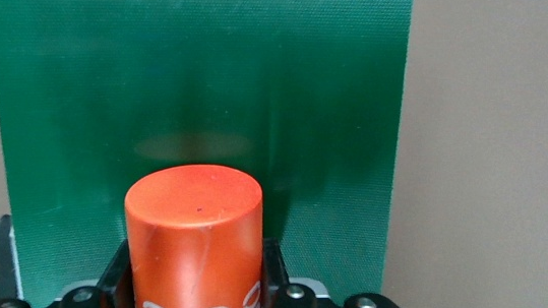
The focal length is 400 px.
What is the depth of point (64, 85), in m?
0.14
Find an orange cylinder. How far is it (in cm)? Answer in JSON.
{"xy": [194, 213], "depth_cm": 11.3}
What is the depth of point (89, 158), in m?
0.15
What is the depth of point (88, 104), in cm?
14.2
